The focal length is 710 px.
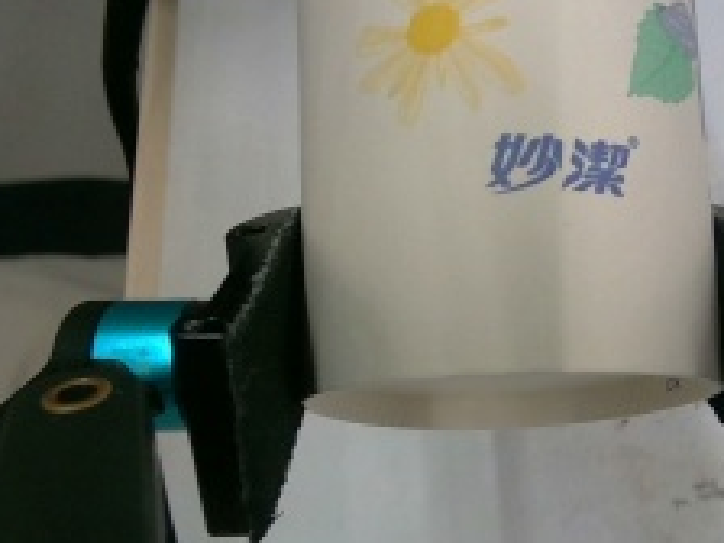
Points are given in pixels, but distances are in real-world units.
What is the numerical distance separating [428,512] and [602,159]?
151 mm

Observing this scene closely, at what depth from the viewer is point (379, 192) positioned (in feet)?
0.25

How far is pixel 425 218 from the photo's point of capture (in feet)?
0.24

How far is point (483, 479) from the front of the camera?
0.20 m

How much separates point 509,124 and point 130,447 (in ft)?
0.15

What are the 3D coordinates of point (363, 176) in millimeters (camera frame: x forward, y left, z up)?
(77, 0, 10)

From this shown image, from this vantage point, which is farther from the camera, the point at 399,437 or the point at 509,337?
the point at 399,437

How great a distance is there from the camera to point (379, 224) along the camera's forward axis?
2.94 inches

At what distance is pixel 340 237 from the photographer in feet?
0.26

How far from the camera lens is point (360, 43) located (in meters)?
0.08

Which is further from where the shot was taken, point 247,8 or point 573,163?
point 247,8

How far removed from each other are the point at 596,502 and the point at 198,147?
191 millimetres

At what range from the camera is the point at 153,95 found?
0.30 m

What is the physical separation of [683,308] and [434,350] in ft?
0.10

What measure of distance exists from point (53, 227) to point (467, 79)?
19.75 inches

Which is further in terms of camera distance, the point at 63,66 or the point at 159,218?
the point at 63,66

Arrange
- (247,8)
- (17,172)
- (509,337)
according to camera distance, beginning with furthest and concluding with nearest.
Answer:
1. (17,172)
2. (247,8)
3. (509,337)

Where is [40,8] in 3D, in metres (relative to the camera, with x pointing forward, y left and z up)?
(1.445, 0.611, 0.505)

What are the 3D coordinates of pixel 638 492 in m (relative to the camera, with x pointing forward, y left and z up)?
(0.194, -0.080, -0.064)

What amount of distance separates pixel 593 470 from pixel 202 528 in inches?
4.50

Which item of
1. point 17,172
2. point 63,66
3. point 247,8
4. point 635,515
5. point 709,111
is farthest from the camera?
point 63,66

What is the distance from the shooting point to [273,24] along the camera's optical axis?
0.31 m

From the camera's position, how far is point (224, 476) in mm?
78
